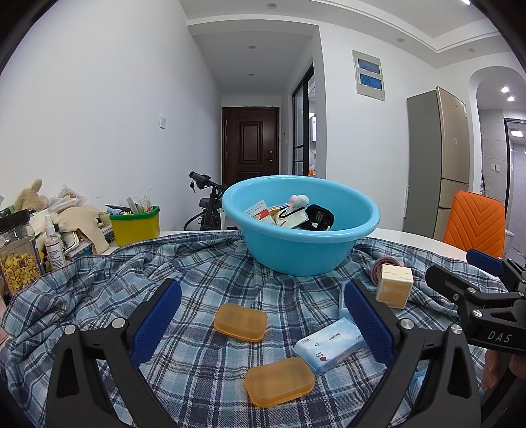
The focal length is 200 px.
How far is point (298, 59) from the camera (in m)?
2.088
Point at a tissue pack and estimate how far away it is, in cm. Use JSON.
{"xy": [328, 342], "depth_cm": 17.4}
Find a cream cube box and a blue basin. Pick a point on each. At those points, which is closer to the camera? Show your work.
Cream cube box: pixel (394, 289), depth ≈ 23.2 cm
Blue basin: pixel (300, 254), depth ≈ 30.2 cm
Comparison: 23.2 < 30.2
Closer: cream cube box
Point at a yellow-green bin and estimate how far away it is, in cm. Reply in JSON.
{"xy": [134, 225], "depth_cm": 43.5}
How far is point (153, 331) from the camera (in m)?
0.070
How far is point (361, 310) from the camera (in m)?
0.083
